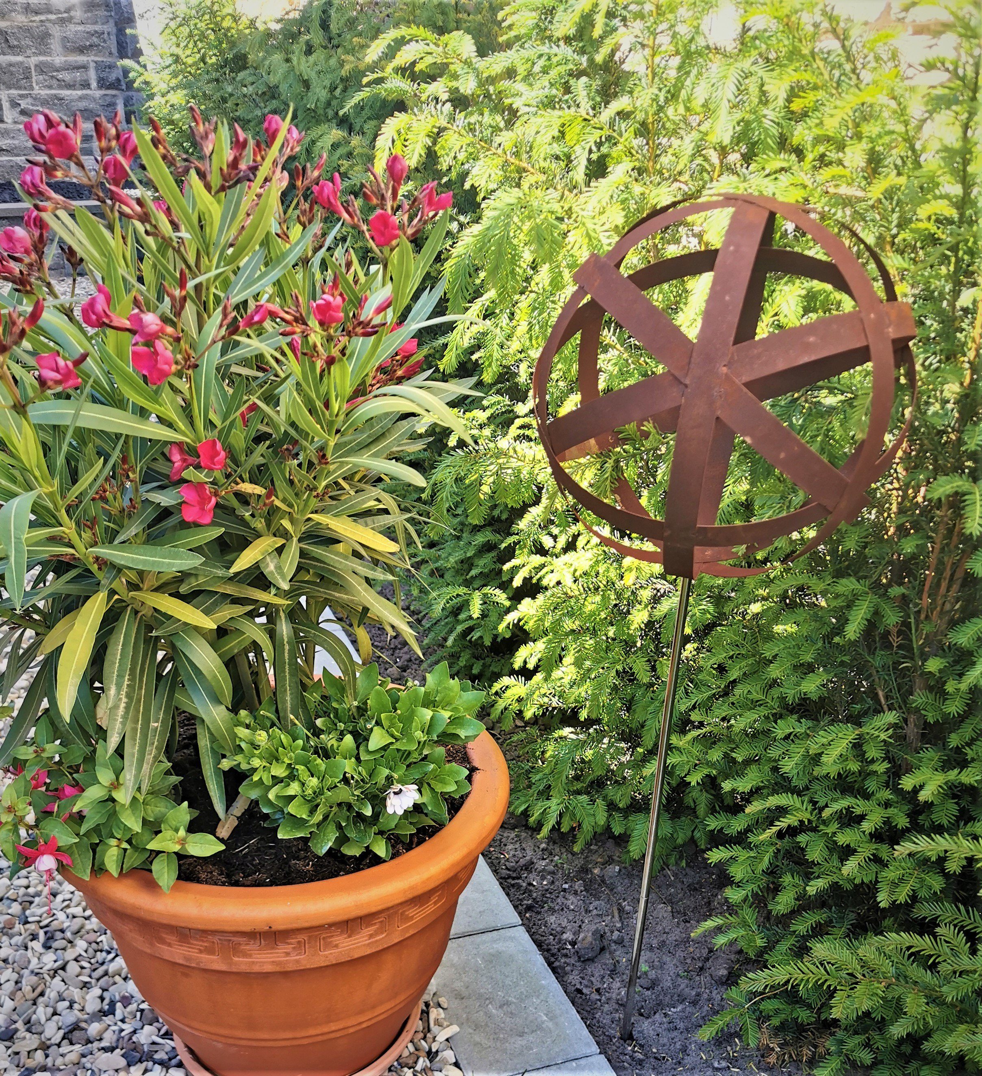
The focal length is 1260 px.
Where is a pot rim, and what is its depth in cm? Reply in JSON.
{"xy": [324, 892], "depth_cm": 141.5}
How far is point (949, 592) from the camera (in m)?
1.490
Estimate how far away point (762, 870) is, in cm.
165.5
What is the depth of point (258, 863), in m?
1.531
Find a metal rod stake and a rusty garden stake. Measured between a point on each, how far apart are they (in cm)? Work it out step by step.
Metal rod stake: at (656, 799), depth: about 156.2 cm
Rusty garden stake: at (719, 407), depth: about 124.7 cm
Difference across the image: about 45.5 cm
Depth difference = 156.2 - 124.7 = 31.5 cm
Total distance = sqrt(difference across the image^2 + depth difference^2) = sqrt(45.5^2 + 31.5^2) = 55.3 cm
